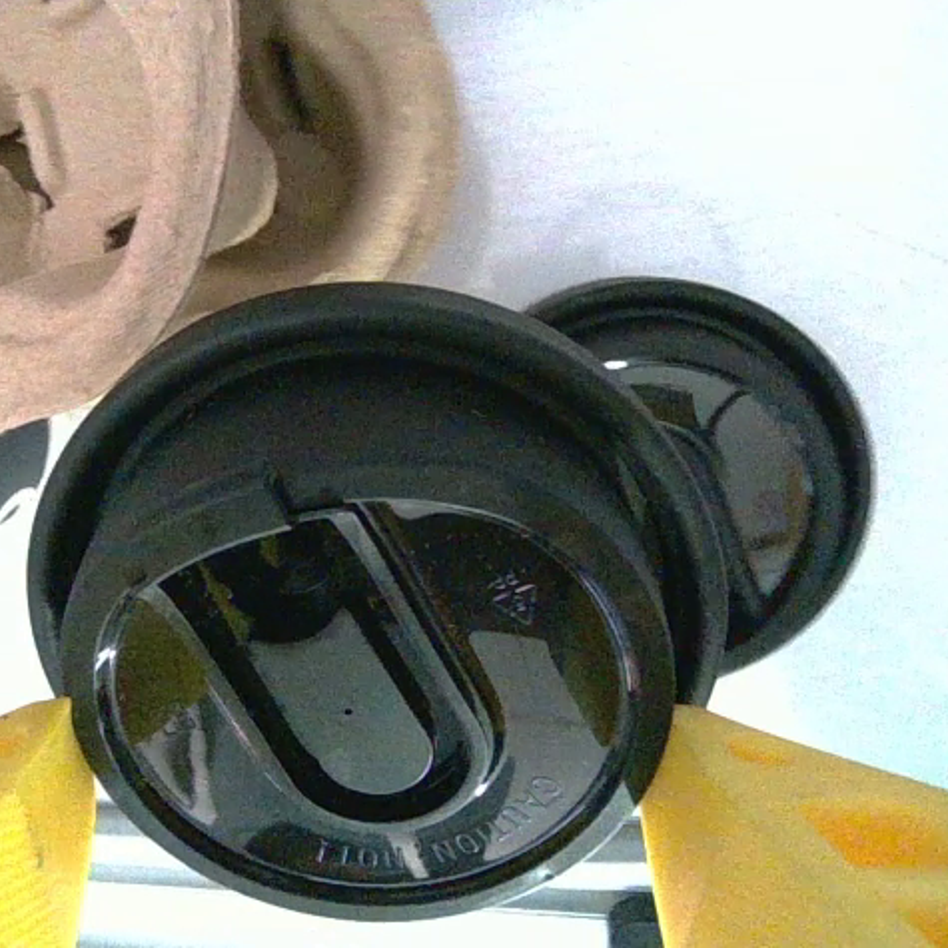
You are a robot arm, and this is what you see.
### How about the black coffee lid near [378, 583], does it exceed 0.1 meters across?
no

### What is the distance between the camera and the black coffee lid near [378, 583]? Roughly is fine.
about 0.08 meters

